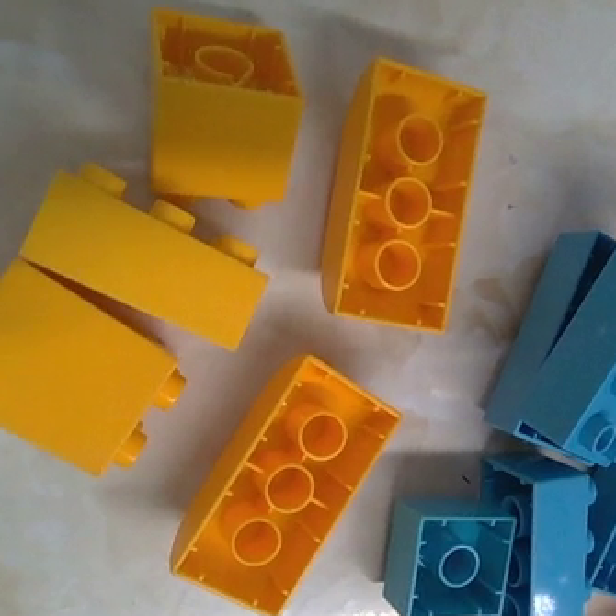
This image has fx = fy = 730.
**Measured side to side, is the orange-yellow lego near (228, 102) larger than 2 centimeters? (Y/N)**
Y

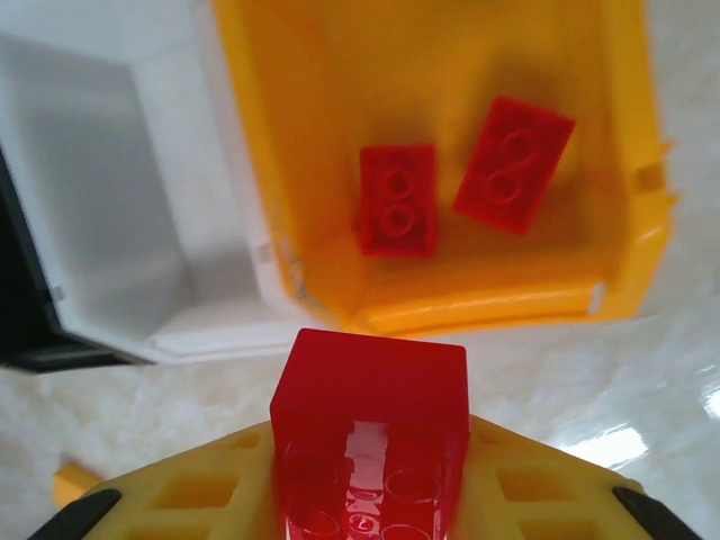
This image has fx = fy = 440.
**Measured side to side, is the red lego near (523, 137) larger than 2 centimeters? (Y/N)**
Y

